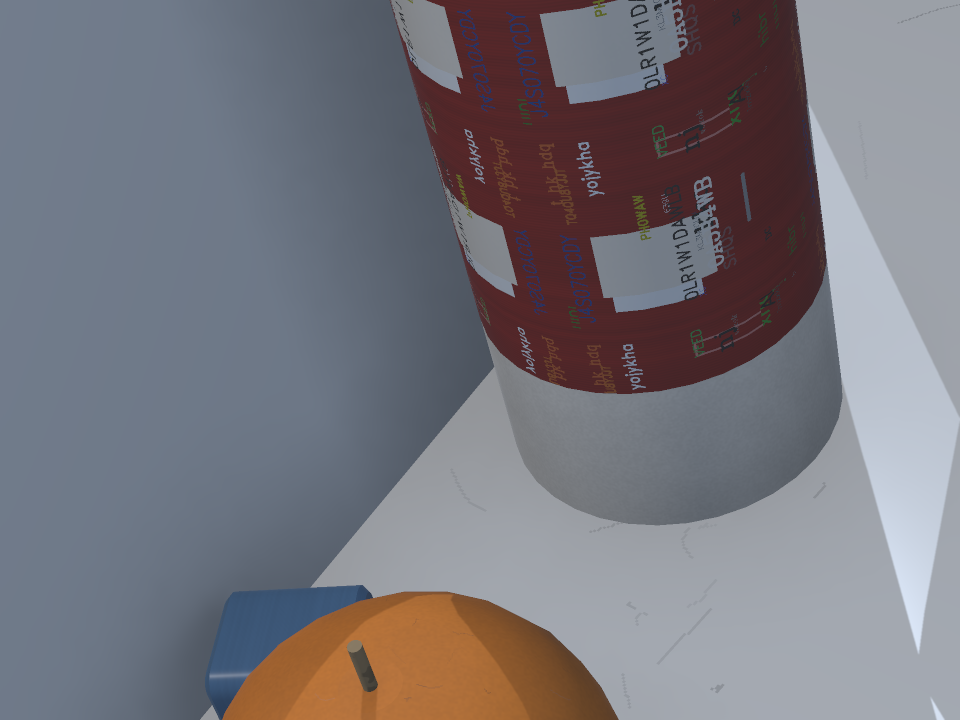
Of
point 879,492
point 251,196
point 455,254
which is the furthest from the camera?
point 455,254

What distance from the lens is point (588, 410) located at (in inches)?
15.75

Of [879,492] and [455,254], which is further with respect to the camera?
[455,254]

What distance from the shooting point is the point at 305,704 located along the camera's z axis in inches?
12.36

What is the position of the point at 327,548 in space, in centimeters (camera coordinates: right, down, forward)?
(-3.4, 4.2, 42.9)

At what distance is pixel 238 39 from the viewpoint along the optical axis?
364 mm

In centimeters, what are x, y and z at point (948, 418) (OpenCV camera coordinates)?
(10.3, 1.3, 42.4)

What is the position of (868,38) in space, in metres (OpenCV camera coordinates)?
(0.108, -0.089, 0.535)

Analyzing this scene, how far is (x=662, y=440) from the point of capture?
1.316 ft

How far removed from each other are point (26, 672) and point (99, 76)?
0.365ft

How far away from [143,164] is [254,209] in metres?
0.034

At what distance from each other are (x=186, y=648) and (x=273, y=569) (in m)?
0.028

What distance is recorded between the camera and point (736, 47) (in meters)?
0.348

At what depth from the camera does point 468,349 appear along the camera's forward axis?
0.457 m

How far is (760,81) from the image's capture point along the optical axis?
35.7cm

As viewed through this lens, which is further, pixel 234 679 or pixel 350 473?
pixel 350 473

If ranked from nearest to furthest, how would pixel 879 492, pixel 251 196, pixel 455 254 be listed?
pixel 251 196, pixel 879 492, pixel 455 254

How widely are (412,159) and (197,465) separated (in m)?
0.084

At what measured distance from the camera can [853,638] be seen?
38.6cm

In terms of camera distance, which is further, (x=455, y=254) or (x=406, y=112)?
(x=455, y=254)

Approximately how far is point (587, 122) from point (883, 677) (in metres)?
0.124

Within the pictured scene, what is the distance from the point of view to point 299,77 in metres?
0.382

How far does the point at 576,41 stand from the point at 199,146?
0.076 metres
